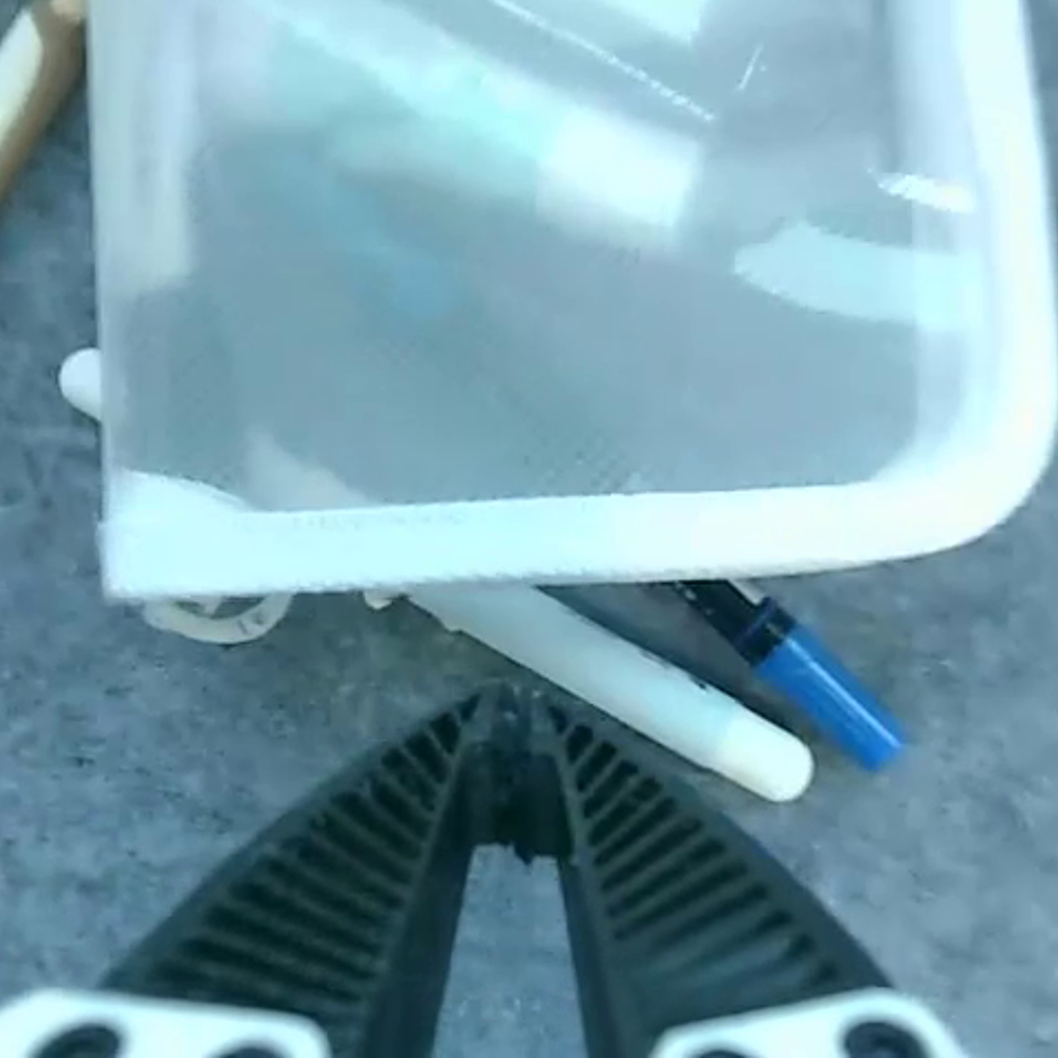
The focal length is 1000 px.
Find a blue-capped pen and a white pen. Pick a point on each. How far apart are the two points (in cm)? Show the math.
Blue-capped pen: at (806, 676), depth ≈ 15.6 cm
White pen: at (603, 671), depth ≈ 16.2 cm
Offset in the image plane ≈ 3.2 cm
Depth offset = 16.2 − 15.6 = 0.6 cm
Distance = √(offset in the image plane² + depth offset²) = √(3.2² + 0.6²) = 3.3 cm
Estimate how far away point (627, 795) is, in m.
0.10
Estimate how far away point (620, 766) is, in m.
0.11
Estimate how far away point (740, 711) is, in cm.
15.9
